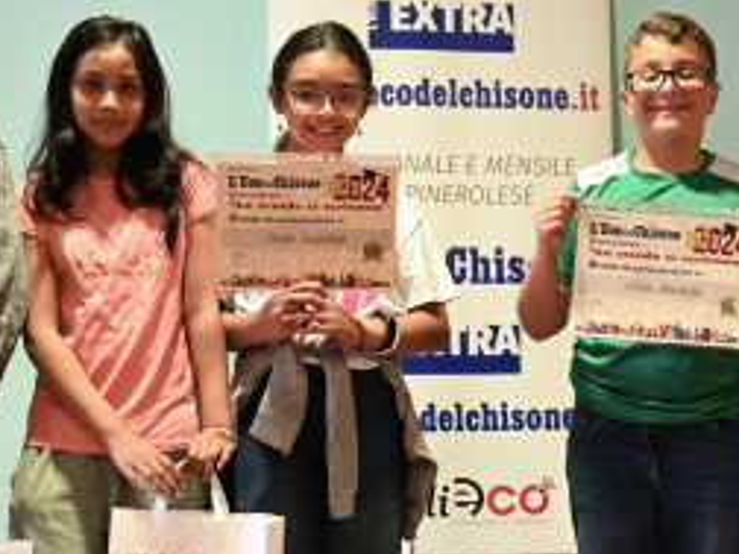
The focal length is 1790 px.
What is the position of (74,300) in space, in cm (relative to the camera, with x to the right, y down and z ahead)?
(-49, 4, 296)

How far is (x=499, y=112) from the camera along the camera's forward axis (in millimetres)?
4342

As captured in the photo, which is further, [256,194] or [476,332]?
[476,332]

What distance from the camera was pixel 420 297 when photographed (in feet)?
9.99

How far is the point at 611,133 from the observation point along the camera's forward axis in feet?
14.4

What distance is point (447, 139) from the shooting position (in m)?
4.32

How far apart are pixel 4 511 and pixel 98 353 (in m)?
1.63

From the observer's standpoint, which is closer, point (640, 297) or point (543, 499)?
point (640, 297)

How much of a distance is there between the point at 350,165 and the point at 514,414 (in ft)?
5.07

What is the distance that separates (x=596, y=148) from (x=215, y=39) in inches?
38.2

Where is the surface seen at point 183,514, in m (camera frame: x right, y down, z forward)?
(-0.29, 0.37, 2.80)

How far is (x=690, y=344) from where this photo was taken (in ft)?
9.75

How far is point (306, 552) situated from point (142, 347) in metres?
0.44

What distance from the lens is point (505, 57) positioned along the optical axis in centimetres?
437

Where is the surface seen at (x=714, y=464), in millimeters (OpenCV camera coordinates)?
(587, 320, 3025)

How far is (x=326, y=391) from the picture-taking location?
117 inches

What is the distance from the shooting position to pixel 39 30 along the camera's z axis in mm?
4422

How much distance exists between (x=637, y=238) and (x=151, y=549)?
0.94 meters

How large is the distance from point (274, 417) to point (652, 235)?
0.69 meters

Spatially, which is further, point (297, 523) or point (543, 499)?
point (543, 499)

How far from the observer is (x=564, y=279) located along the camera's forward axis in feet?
10.2
